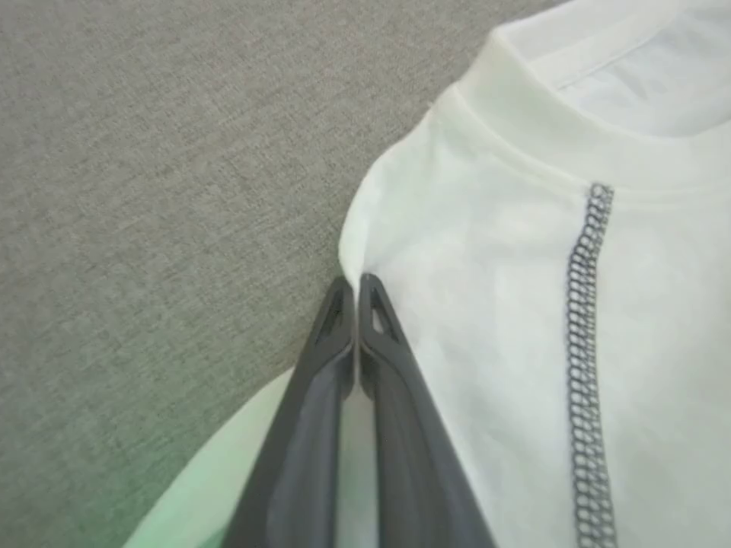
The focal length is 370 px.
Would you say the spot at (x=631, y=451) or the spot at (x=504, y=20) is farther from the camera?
spot at (x=504, y=20)

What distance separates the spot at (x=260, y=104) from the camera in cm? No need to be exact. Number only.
11

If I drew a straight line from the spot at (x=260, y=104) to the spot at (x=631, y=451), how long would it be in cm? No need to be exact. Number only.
14

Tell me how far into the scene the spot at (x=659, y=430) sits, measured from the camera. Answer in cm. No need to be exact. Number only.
10

